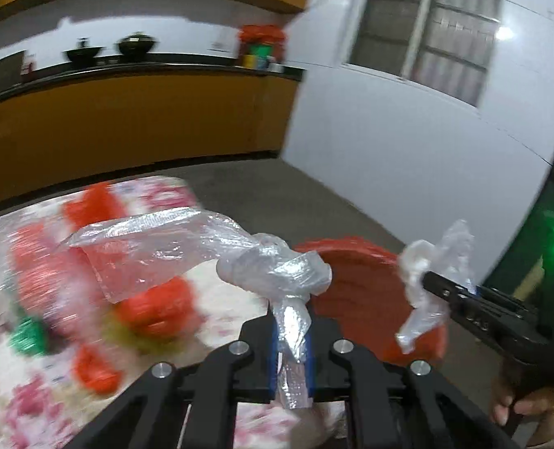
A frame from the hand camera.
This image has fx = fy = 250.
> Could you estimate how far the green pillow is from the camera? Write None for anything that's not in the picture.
None
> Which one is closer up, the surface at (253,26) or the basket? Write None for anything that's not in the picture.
The basket
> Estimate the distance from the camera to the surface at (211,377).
64 mm
